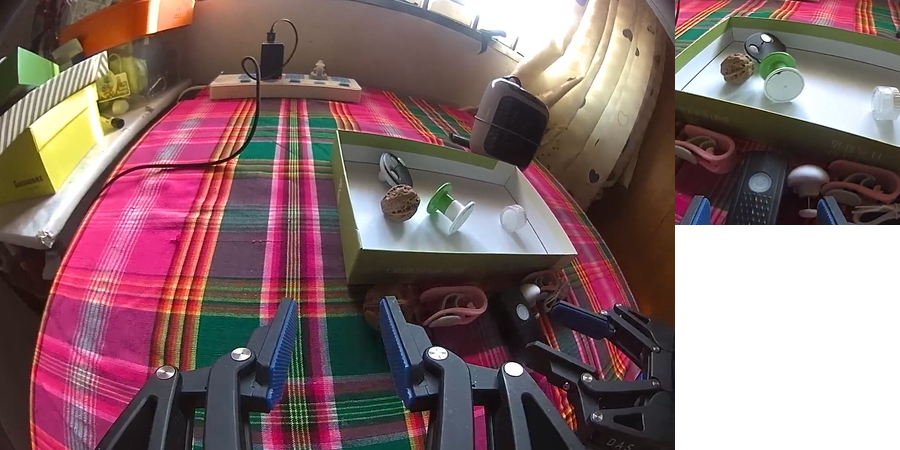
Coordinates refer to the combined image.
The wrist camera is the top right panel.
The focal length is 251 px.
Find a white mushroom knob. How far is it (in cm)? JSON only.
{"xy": [807, 181], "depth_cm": 13.8}
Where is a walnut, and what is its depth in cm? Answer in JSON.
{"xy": [737, 68], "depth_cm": 21.5}
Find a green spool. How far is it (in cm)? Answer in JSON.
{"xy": [779, 75], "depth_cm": 19.1}
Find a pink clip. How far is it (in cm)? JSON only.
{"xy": [704, 150], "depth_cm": 16.9}
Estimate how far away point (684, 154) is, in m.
0.168
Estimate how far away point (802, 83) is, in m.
0.198
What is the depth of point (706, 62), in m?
0.257
